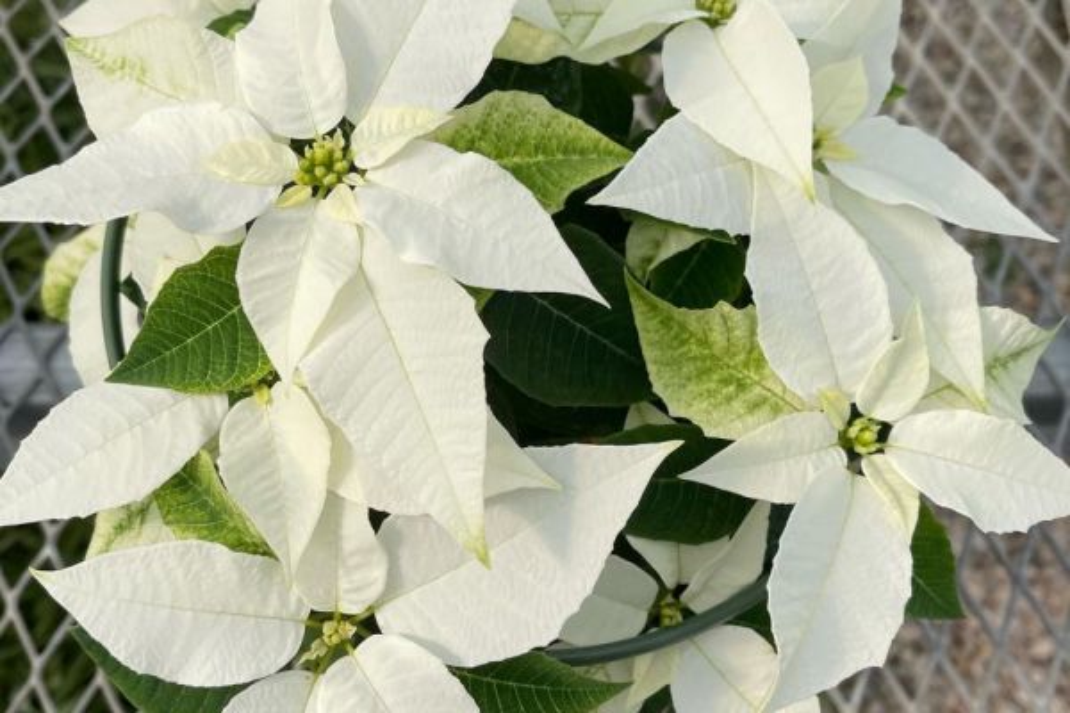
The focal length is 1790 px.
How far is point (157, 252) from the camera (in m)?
0.692
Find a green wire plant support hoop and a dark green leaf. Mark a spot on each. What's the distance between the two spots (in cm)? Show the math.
Green wire plant support hoop: pixel (566, 656), depth ≈ 66.1 cm
Dark green leaf: pixel (571, 337), depth ≈ 69.7 cm
Offset in the image plane ≈ 11.8 cm
Depth offset = 69.7 - 66.1 = 3.6 cm
Total distance = √(offset in the image plane² + depth offset²) = √(11.8² + 3.6²) = 12.3 cm
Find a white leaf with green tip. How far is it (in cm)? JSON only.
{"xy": [409, 384], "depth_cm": 59.8}
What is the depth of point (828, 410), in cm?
65.1
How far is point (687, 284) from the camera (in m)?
0.700
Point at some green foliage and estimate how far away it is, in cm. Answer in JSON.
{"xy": [534, 143], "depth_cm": 63.9}
